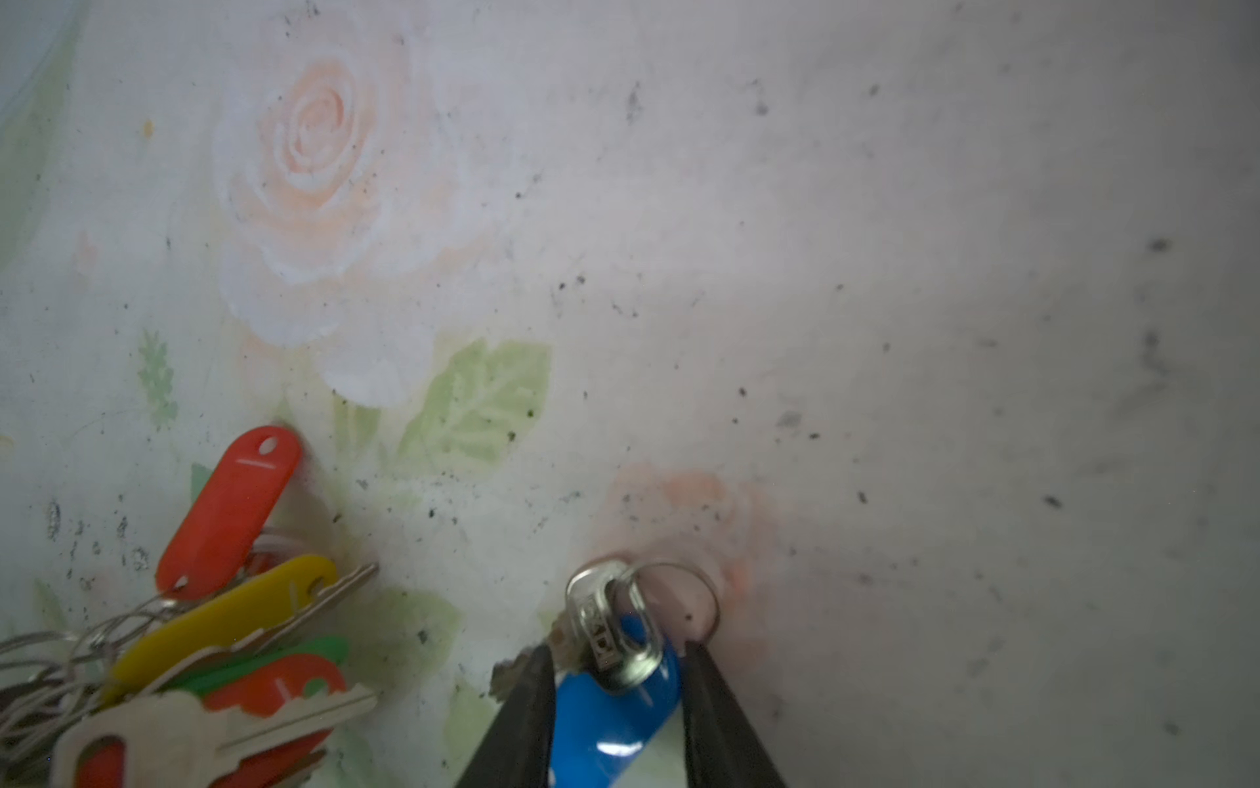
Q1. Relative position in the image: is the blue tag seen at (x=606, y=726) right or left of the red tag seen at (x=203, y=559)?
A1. right

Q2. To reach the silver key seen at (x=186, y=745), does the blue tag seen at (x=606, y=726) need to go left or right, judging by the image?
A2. left

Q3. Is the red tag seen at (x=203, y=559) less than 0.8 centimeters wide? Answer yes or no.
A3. no

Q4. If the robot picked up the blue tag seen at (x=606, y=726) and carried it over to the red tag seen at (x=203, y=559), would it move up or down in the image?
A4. up

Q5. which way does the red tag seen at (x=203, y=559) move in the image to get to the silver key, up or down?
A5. down

